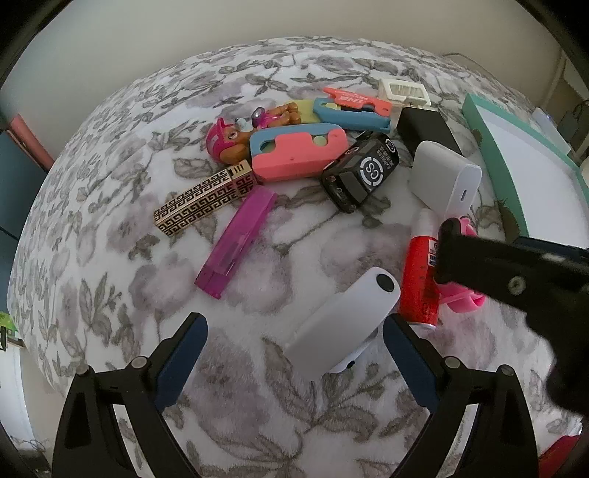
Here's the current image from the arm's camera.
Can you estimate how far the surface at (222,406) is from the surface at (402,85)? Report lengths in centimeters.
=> Approximately 31 centimeters
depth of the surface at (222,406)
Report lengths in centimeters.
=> Approximately 11 centimeters
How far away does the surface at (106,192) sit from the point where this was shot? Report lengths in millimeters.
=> Approximately 193 millimeters
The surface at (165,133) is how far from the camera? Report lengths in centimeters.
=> Approximately 21 centimeters
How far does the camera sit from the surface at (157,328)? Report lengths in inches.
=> Approximately 5 inches
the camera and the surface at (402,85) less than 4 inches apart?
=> No
